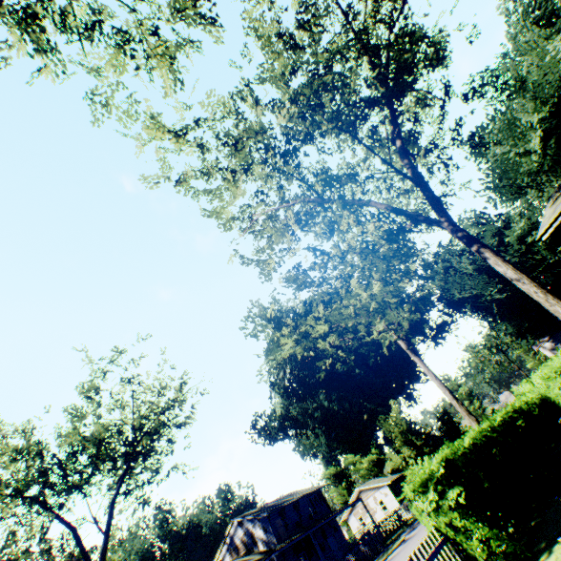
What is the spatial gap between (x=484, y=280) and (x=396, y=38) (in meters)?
42.1

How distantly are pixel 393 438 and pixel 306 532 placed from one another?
23.1 m

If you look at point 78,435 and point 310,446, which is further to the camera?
point 310,446

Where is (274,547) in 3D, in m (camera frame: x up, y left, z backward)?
(-28.40, 0.56, -33.17)

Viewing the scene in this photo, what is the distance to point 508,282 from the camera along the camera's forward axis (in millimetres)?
45025

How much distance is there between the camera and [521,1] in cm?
2897

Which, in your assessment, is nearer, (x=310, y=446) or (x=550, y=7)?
(x=550, y=7)

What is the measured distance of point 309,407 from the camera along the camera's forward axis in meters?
37.4

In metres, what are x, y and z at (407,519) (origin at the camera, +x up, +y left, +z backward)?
(-29.61, -15.91, -37.95)

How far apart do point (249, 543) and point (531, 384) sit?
113 ft

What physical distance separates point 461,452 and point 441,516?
2252mm

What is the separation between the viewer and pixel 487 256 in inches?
490

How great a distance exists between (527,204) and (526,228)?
15.6m

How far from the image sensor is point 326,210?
17729 millimetres

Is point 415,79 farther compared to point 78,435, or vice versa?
point 78,435

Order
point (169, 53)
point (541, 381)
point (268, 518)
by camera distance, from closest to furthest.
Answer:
point (169, 53) < point (541, 381) < point (268, 518)

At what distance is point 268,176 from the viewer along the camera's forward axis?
44.0 feet

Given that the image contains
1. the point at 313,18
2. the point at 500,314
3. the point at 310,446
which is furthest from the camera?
the point at 500,314

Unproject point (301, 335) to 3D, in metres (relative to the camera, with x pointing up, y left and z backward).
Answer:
(-6.48, -2.65, -36.35)

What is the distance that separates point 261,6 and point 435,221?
504 inches

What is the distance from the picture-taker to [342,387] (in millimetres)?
38499

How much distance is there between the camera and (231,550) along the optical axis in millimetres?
37237

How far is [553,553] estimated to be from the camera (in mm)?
5662
